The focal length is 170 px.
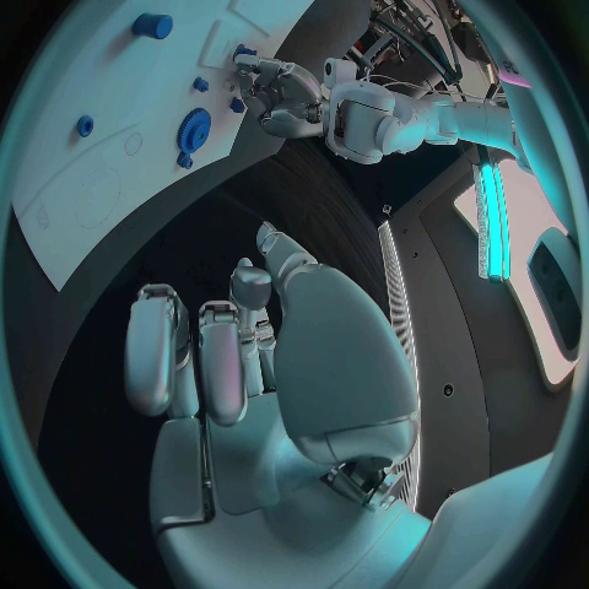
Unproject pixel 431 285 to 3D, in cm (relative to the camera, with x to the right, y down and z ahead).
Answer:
(149.1, -7.5, 136.9)

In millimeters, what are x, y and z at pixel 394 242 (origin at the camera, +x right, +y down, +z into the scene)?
(1641, -650, 2244)

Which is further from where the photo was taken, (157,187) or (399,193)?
(399,193)

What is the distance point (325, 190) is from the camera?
1.67 metres

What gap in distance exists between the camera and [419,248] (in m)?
1.74

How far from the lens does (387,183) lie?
2.40 metres

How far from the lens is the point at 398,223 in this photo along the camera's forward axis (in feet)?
7.82

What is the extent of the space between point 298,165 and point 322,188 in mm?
322

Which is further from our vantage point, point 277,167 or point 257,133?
point 277,167

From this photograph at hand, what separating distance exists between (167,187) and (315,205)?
127.0 cm

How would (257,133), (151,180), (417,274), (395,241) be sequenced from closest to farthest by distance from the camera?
(151,180) → (257,133) → (417,274) → (395,241)

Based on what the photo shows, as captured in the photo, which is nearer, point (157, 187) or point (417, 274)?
point (157, 187)

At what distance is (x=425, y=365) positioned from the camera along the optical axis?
1.06m

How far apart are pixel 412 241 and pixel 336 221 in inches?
52.55

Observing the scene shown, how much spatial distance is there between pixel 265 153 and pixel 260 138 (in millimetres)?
154

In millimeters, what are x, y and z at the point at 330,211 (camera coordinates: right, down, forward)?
(397, -638, 1498)

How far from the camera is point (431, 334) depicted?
1146 millimetres

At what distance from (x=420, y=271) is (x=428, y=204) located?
1.20m

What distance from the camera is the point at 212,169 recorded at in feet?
1.06

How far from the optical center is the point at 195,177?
28.0 cm

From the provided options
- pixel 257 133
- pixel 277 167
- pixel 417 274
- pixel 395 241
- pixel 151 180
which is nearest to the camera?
pixel 151 180

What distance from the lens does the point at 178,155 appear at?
0.615ft

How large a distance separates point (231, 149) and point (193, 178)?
0.12 metres
